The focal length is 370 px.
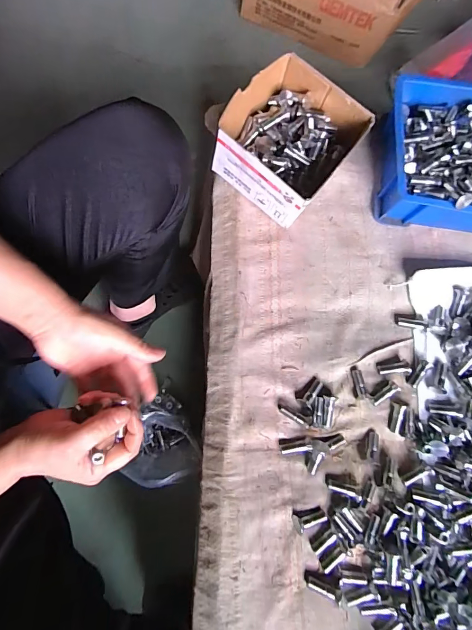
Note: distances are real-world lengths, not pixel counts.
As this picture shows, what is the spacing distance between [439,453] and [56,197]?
498mm

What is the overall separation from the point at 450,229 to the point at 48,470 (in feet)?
1.82

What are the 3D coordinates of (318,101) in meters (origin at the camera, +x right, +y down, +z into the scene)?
(0.102, -0.270, 0.455)

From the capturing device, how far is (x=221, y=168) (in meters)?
0.46

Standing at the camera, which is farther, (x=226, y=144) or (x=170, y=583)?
(x=170, y=583)

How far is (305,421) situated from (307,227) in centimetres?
24.1

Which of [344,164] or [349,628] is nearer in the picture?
[349,628]

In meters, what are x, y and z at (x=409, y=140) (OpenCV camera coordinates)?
(0.214, -0.217, 0.454)

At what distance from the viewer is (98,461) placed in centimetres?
33.6

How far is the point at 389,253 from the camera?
1.617 ft

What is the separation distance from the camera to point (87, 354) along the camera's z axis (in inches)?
14.20

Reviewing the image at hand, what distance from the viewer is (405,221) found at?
19.18 inches

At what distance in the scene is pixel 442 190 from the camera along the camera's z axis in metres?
0.44

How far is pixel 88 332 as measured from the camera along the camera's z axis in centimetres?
33.6

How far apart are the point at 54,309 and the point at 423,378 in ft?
1.39

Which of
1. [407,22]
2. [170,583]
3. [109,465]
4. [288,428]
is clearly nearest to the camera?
[109,465]

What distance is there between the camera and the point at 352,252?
0.48m

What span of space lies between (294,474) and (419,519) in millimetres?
141

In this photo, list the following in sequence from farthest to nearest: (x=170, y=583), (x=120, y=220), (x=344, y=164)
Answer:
1. (x=170, y=583)
2. (x=344, y=164)
3. (x=120, y=220)

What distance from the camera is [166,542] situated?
794 millimetres

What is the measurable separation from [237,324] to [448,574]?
0.34 metres

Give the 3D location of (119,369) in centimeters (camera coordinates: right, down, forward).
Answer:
(-12.8, 5.7, 40.1)
